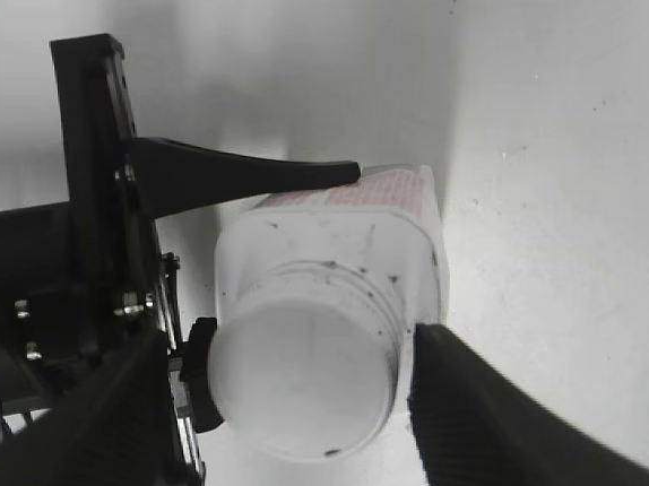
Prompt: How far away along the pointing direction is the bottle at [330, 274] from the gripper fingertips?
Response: 1.1 centimetres

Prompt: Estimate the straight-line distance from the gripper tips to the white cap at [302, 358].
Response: 0.7 centimetres

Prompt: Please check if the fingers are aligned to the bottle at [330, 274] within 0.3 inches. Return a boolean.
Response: false

